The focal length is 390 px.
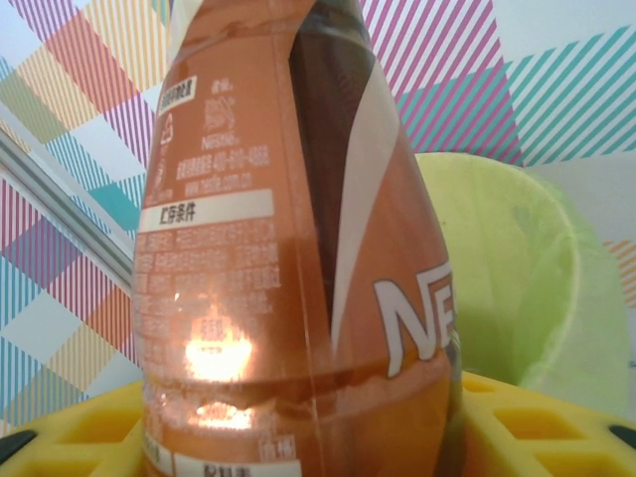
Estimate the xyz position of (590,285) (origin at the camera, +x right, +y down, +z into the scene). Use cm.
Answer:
(12.3, 2.0, 17.2)

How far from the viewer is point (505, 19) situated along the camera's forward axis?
251 millimetres

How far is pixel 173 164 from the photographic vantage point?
6.3cm

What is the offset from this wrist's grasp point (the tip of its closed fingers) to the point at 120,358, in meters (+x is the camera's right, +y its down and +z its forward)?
(-0.371, 0.192, 0.651)

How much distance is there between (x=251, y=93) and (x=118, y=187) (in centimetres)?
59.0

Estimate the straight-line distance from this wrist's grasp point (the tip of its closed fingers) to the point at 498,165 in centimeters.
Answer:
21.6

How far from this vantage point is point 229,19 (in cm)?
6.6

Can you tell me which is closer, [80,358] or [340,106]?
[340,106]

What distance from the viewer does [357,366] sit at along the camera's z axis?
0.178 ft

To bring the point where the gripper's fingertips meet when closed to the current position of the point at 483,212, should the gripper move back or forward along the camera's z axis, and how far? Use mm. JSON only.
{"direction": "forward", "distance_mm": 191}

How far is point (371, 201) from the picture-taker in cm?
6.0

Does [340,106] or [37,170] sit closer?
[340,106]

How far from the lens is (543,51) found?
255 millimetres

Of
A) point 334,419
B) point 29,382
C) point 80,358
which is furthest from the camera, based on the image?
point 80,358

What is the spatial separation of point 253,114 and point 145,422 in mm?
52

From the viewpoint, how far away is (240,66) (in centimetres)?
6.3

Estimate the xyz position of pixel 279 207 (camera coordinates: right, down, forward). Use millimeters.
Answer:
(-5, -5, 56)

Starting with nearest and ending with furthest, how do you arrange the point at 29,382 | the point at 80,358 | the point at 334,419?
the point at 334,419, the point at 29,382, the point at 80,358

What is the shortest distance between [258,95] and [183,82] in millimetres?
16

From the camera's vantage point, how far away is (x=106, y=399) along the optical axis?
2.88 inches

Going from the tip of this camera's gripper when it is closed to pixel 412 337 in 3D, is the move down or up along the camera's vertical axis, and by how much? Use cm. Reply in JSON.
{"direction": "up", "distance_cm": 2.0}

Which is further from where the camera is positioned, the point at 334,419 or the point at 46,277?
the point at 46,277

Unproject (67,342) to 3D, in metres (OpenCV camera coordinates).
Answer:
(-0.425, 0.177, 0.668)

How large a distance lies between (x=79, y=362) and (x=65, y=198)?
287 millimetres

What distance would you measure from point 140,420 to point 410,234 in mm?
57

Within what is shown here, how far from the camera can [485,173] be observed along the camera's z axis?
0.265 m

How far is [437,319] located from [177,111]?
0.056 meters
